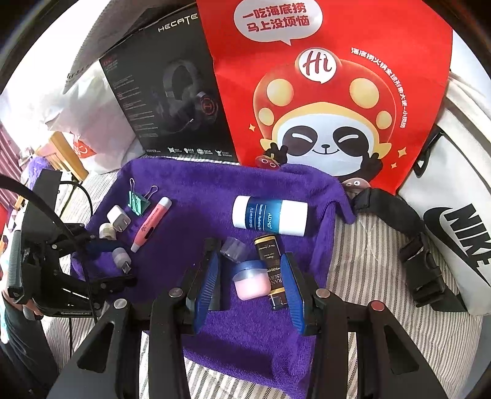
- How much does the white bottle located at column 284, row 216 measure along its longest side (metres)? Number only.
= 0.074
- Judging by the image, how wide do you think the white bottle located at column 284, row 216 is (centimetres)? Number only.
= 3.3
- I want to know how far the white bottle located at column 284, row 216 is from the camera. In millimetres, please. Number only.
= 179
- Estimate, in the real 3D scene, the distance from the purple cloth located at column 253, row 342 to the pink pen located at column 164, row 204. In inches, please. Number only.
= 7.9
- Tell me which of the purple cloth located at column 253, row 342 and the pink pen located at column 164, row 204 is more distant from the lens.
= pink pen
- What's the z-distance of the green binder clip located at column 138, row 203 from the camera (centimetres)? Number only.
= 24.3
